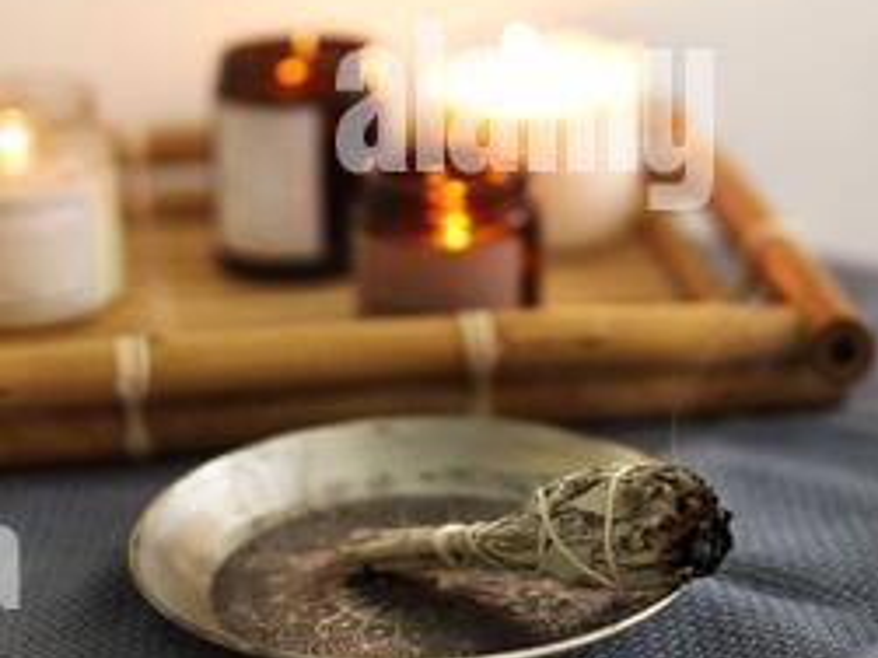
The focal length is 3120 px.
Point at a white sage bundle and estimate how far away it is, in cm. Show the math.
Position in the image: (578, 533)
Edges: (341, 554), (729, 519)
Span in the image = √((729 - 341)² + (554 - 519)²) = 390 px
Real span ≈ 10.9 cm
Depth = focal length × real span / span in the image = 3120 × 10.9 / 390 = 87.2 cm
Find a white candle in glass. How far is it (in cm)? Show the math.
Position in the image: (557, 124)
Edges: (501, 40), (627, 225)
Span in the image = √((627 - 501)² + (225 - 40)²) = 224 px
Real span ≈ 8.3 cm
Depth = focal length × real span / span in the image = 3120 × 8.3 / 224 = 115.6 cm
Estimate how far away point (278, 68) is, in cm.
111.7
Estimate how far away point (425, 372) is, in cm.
100.2
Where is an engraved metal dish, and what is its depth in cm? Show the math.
Position in the image: (369, 481)
Edges: (131, 544), (676, 593)
Span in the image = √((676 - 131)² + (593 - 544)²) = 547 px
Real span ≈ 16.3 cm
Depth = focal length × real span / span in the image = 3120 × 16.3 / 547 = 93.0 cm
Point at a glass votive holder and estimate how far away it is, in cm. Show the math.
Position in the image: (281, 155)
Edges: (281, 274), (285, 36)
Span in the image = √((285 - 281)² + (274 - 36)²) = 238 px
Real span ≈ 8.5 cm
Depth = focal length × real span / span in the image = 3120 × 8.5 / 238 = 111.4 cm
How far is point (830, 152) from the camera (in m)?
1.291
